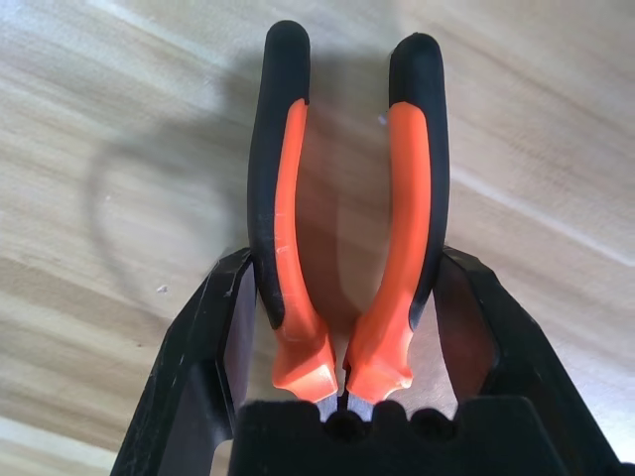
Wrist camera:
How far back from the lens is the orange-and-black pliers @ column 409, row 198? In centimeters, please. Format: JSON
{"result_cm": 10.5}
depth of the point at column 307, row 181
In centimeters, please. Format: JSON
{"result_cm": 11.8}
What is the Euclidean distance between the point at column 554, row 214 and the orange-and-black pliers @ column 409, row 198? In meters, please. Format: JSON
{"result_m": 0.052}
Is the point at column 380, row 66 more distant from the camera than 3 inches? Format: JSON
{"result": true}
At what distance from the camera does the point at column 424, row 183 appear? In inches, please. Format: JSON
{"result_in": 4.1}
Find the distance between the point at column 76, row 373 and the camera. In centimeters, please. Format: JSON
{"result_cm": 12.7}
